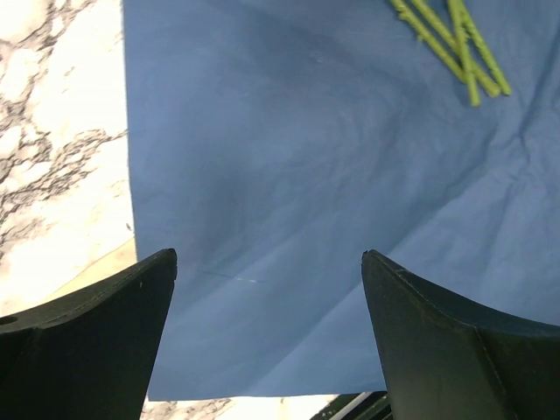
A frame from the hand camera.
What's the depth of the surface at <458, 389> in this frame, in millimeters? 70 mm
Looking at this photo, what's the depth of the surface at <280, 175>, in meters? 0.240 m
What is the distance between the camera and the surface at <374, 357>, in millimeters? 312 mm
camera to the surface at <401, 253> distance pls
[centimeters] 27.2 cm
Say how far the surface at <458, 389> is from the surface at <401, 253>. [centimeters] 21.1 cm
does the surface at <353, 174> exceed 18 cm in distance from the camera yes
